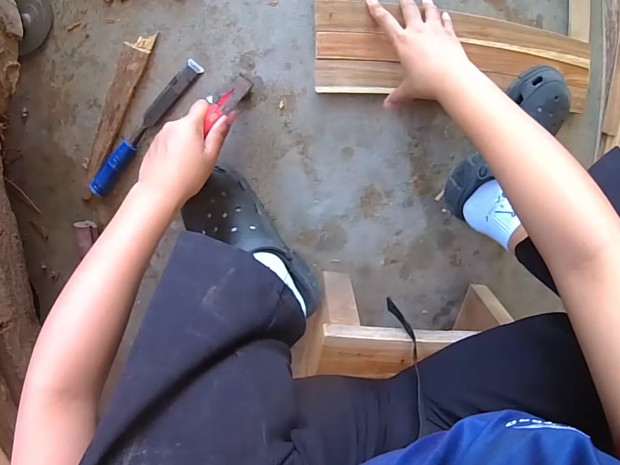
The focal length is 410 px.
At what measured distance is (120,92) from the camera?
47.6cm

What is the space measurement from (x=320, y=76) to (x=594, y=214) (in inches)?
13.89

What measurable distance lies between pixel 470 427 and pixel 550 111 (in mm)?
397

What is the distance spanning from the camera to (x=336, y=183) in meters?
0.577

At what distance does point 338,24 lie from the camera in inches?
17.86

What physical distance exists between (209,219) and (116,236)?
0.588ft

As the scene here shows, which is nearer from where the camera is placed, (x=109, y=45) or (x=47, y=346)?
(x=47, y=346)

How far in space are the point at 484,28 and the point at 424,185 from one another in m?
0.250

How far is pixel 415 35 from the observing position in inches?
15.89

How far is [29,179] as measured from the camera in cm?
52.0

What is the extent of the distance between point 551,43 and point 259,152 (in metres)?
0.458

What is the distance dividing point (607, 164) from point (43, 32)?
698mm

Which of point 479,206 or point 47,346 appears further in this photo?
point 479,206

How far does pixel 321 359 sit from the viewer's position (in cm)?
50.9

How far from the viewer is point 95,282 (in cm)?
32.7

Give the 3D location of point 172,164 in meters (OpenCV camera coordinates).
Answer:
(-0.142, -0.071, 0.402)

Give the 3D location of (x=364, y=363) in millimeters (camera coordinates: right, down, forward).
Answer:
(73, 173, 517)

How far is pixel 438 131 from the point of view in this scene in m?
0.548

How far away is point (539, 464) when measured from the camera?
161 millimetres

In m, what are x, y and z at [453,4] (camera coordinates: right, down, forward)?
(0.195, -0.314, 0.471)
